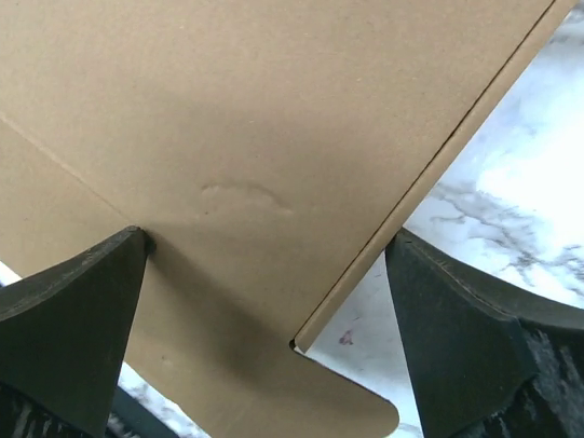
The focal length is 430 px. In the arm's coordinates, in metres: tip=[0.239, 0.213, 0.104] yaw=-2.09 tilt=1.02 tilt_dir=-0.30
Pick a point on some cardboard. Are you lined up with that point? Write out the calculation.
Cardboard: pixel (252, 92)
Spot straight below the gripper: (263, 237)
Gap right in the image ≈ 0.003 m
Gap up in the image ≈ 0.047 m
Image right, in the arm's axes = (cos(yaw), sin(yaw)) = (cos(-2.09), sin(-2.09)) = (-0.496, -0.868)
Image up, in the arm's axes = (-sin(yaw), cos(yaw)) = (0.868, -0.496)
Move = gap right × image right + gap up × image up = 0.003 × (-0.496, -0.868) + 0.047 × (0.868, -0.496) = (0.039, -0.026) m
Target = tip + move = (0.239, 0.213) + (0.039, -0.026) = (0.278, 0.187) m
Distance to move = √(0.039² + (-0.026)²) = 0.047 m
Lined up (within 0.02 m)? 0.047 ≥ 0.02, so no
